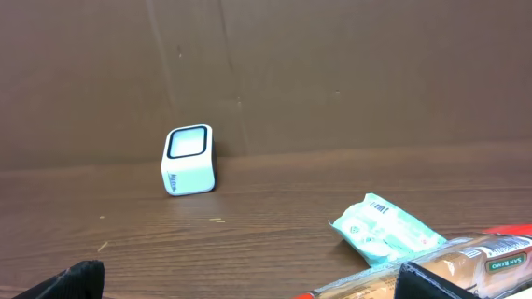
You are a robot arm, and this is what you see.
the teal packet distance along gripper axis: 19.4 cm
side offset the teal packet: right by 14.7 cm
